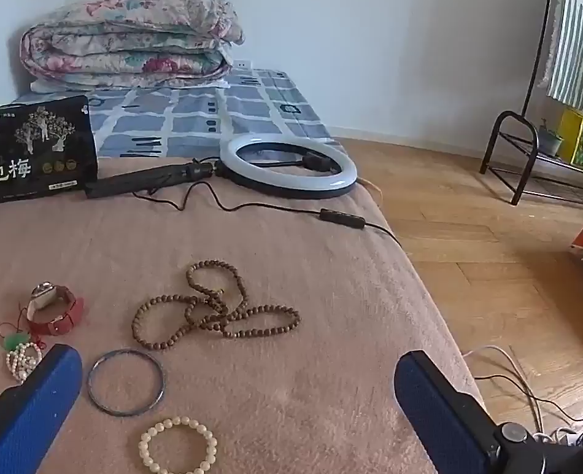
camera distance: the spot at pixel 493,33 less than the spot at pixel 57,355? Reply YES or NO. NO
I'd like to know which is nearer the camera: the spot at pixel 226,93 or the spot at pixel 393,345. spot at pixel 393,345
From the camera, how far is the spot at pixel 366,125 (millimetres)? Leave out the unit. 1820
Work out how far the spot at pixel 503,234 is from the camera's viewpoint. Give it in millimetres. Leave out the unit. 1324
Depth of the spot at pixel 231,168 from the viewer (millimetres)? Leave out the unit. 608
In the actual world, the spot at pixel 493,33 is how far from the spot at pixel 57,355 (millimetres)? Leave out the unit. 2193
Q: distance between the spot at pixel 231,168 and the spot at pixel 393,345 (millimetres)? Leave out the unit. 382
